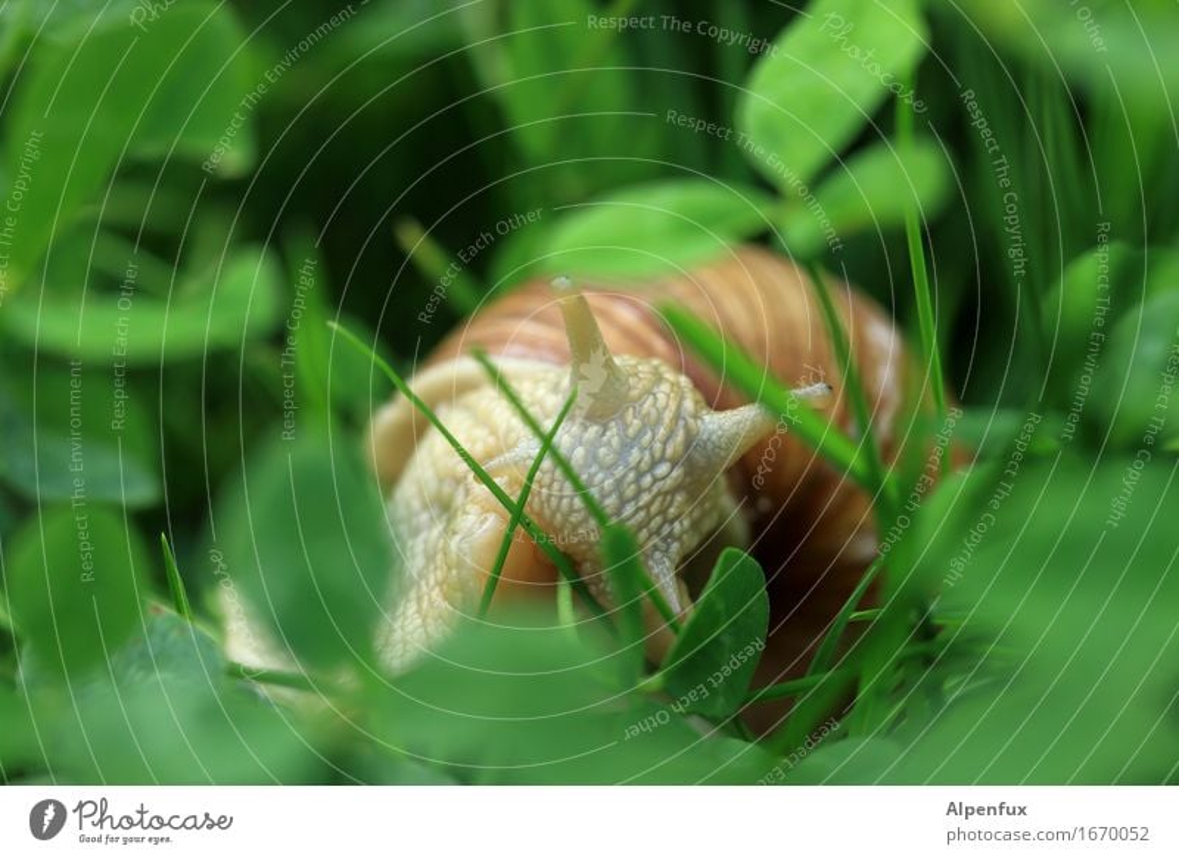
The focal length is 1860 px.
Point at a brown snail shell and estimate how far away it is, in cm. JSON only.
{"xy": [777, 468], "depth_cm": 14.6}
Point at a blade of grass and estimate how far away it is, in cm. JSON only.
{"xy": [920, 271], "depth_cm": 13.7}
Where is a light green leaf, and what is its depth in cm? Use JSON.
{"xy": [311, 543], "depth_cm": 11.6}
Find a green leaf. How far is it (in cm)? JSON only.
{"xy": [547, 714], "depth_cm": 12.2}
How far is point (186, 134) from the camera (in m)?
0.156
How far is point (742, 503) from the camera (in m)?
0.145
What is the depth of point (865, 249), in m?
0.167
